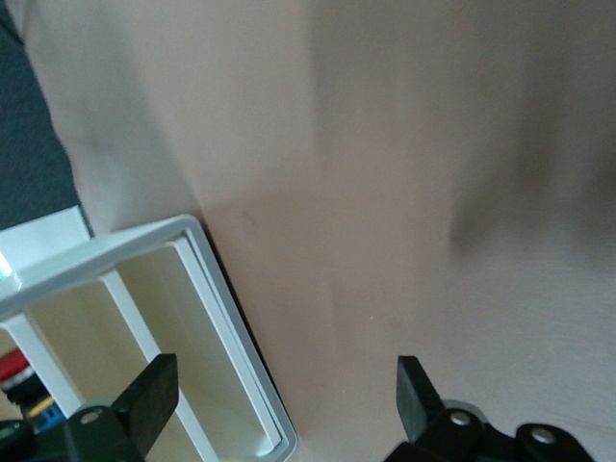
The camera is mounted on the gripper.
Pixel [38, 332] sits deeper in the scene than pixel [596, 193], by 13.6 cm.
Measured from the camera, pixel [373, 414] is 28.5 cm away.
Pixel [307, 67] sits 19.4 cm from the camera.
